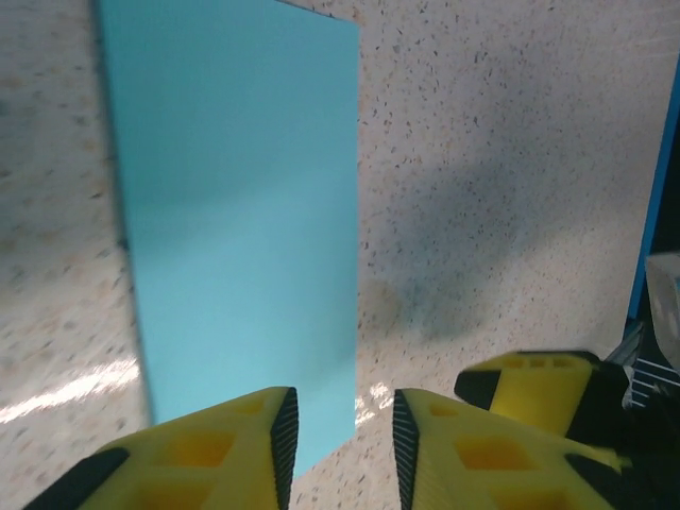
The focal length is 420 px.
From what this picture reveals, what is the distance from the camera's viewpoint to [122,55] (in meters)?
0.115

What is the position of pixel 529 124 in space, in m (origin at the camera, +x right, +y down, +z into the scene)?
(0.125, -0.085, 0.270)

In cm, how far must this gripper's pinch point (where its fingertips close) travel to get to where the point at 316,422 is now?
11.5

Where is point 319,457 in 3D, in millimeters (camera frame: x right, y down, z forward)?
(-10, 101, 205)

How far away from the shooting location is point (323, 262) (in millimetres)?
179

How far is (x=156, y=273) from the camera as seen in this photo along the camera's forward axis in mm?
134

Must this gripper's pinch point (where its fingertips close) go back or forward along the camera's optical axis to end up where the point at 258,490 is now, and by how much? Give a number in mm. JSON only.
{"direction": "back", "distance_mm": 34}

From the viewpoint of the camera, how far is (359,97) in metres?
0.173

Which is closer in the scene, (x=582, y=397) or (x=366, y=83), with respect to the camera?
(x=366, y=83)

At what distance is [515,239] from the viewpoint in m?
0.291

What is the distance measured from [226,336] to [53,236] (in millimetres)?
67

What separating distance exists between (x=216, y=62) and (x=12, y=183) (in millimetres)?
68

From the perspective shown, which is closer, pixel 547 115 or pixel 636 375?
pixel 547 115

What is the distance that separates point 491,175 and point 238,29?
175mm

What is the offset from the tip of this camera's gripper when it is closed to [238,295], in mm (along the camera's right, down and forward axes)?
(-39, -19, 63)

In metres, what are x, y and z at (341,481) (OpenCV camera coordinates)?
(0.001, 0.122, 0.220)

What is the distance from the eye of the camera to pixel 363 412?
22.0 centimetres

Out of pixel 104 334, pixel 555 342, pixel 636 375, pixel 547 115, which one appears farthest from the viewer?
pixel 636 375

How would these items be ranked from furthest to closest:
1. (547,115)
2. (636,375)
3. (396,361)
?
(636,375)
(547,115)
(396,361)

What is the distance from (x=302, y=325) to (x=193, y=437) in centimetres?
11.0

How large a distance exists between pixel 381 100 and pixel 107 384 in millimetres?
152

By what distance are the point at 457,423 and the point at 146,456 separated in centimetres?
5.0

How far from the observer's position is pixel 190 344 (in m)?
0.147

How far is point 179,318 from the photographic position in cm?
14.2

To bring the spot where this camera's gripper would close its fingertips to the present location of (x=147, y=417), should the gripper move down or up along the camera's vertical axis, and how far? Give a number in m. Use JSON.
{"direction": "down", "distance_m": 0.022}

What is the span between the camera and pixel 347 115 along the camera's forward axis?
17.1 cm

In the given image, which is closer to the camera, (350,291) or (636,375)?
(350,291)
